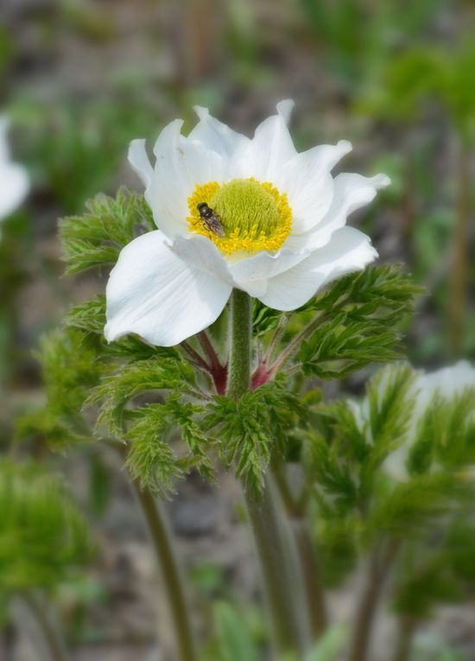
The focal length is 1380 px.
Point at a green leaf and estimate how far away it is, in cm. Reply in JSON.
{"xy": [357, 321], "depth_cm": 25.0}
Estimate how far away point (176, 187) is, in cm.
26.3
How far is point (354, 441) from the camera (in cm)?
27.8
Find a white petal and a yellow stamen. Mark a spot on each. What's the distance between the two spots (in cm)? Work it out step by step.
White petal: at (160, 294), depth ≈ 24.5 cm
Yellow stamen: at (243, 215), depth ≈ 25.4 cm
Offset in the image plane ≈ 2.1 cm
Depth offset = 25.4 - 24.5 = 0.9 cm
Straight-line distance = √(offset in the image plane² + depth offset²) = √(2.1² + 0.9²) = 2.3 cm
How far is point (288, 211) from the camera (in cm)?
26.2
